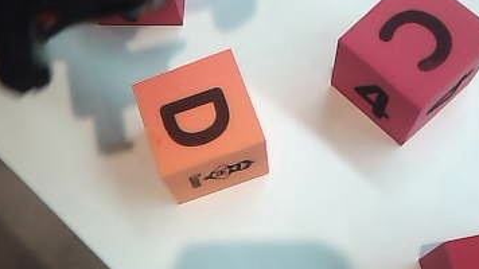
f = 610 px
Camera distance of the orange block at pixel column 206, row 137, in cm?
27.9 cm from the camera.
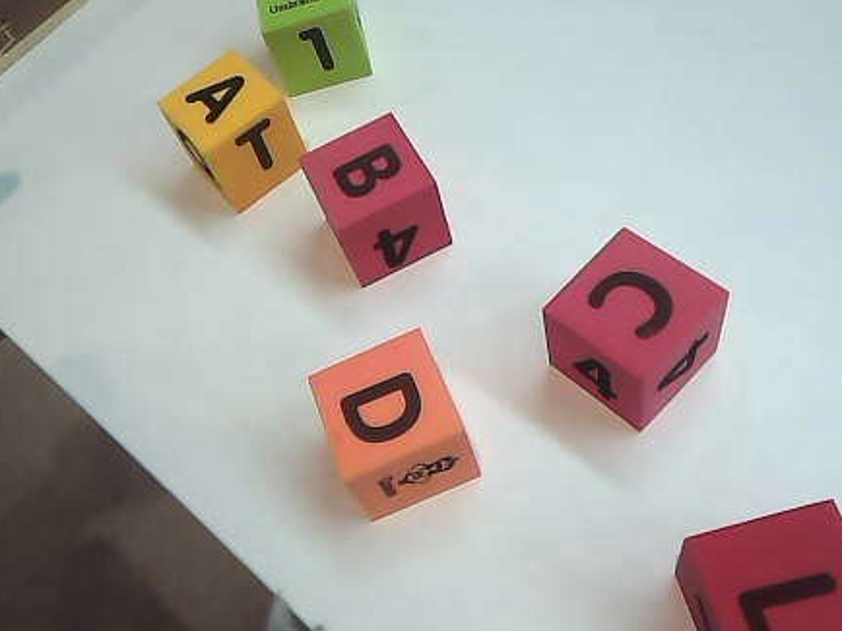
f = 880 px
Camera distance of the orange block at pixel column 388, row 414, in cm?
34.5 cm from the camera.
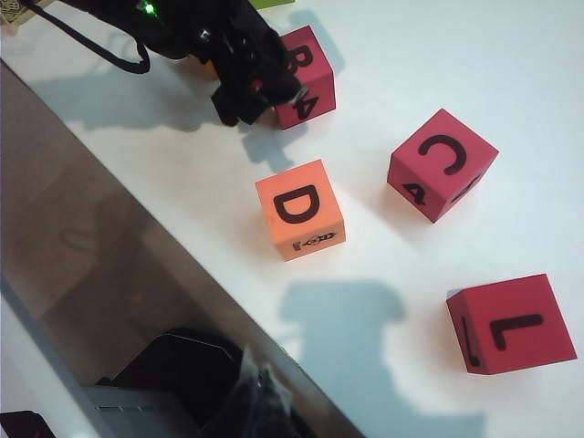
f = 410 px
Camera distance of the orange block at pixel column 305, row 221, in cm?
28.4 cm from the camera.
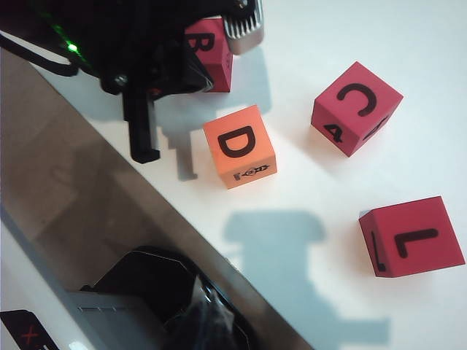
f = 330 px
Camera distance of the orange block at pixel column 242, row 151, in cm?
27.8 cm from the camera.
